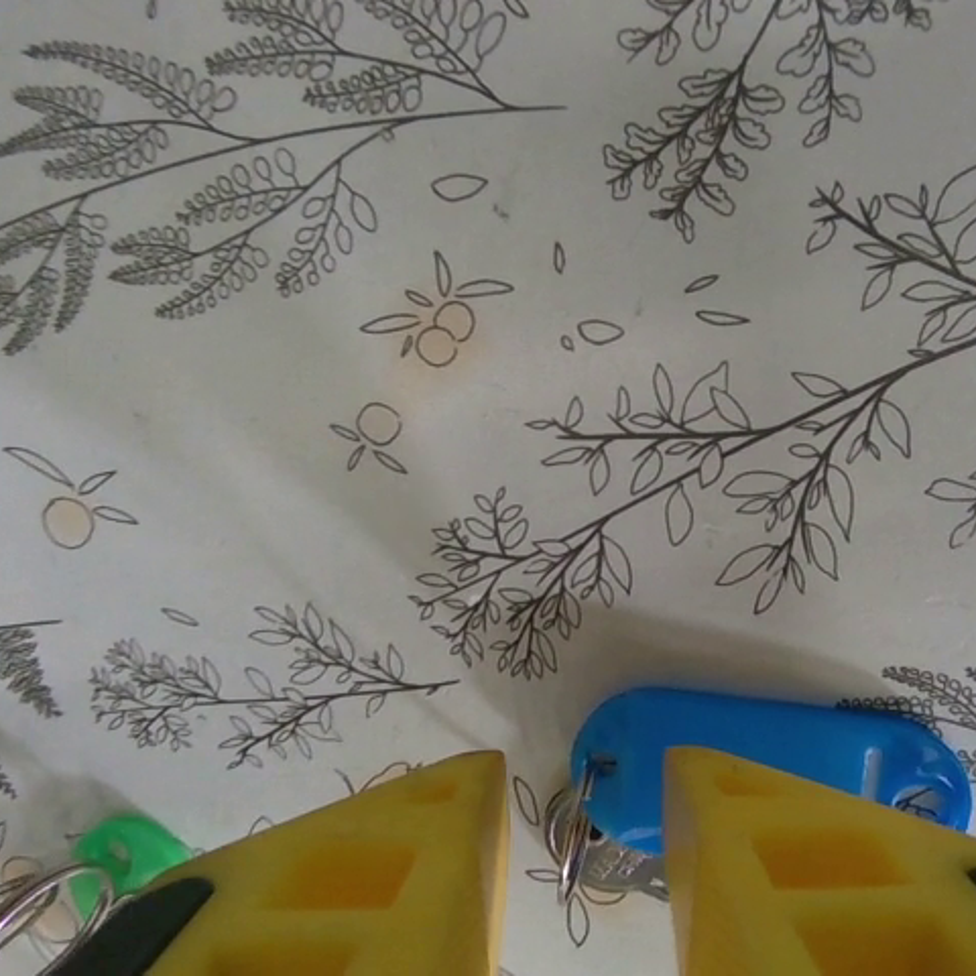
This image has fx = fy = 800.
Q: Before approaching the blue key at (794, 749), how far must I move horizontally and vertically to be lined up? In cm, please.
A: 2.5 centimetres to the right and 0.2 centimetres up should do it.
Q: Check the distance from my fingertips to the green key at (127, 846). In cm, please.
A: Distance is 8.2 centimetres.
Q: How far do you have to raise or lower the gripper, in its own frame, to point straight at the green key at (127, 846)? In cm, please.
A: The gripper's vertical error to the green key at (127, 846), expressed in its own frame, is 3.3 centimetres down.
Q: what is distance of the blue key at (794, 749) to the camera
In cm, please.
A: It's roughly 9.7 centimetres from the lens.
